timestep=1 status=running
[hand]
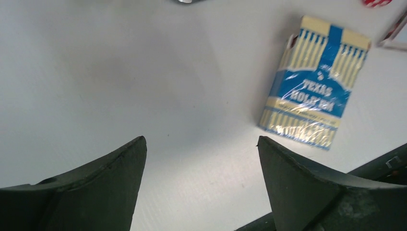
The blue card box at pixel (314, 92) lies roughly eleven centimetres from the fingertips.
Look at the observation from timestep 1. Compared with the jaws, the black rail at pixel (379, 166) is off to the right.
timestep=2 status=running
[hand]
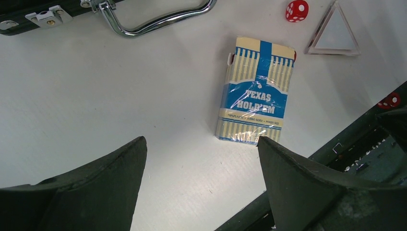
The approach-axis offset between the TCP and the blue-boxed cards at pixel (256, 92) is seven centimetres.
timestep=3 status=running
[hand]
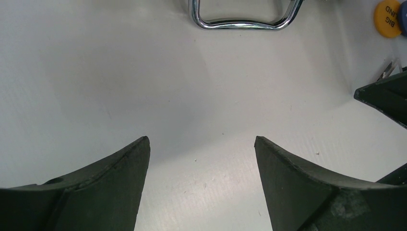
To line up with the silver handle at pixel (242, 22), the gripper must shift right.
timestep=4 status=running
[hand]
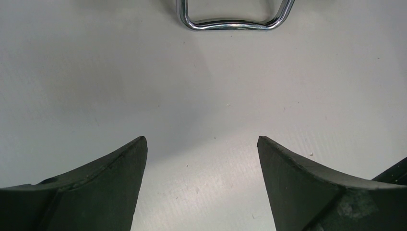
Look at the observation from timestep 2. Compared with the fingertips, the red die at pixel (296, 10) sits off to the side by ten centimetres to the right.
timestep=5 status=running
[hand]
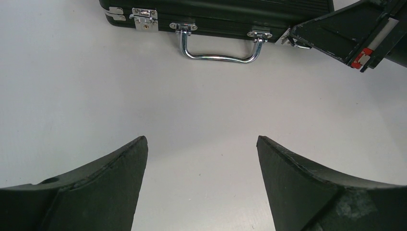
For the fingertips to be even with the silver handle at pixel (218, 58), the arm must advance seventeen centimetres.
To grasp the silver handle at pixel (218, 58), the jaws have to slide right.
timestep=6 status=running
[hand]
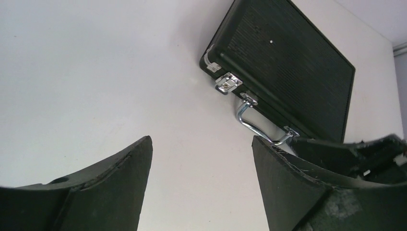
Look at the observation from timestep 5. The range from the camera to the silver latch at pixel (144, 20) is twenty-five centimetres.
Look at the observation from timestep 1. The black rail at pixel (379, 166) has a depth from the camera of twenty-two centimetres.
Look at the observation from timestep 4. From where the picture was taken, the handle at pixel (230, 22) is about twenty centimetres away.
